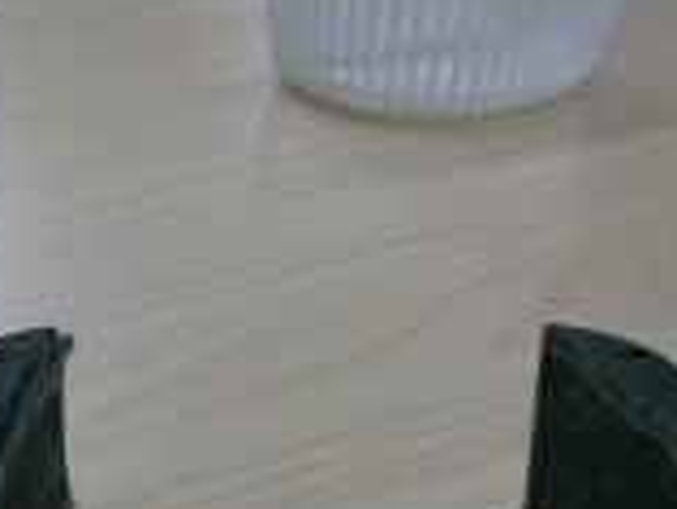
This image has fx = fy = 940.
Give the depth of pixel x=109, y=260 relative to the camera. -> 24.6cm
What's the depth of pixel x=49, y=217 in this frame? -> 26.3cm
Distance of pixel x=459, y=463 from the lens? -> 19.1cm
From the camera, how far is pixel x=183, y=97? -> 34.5cm
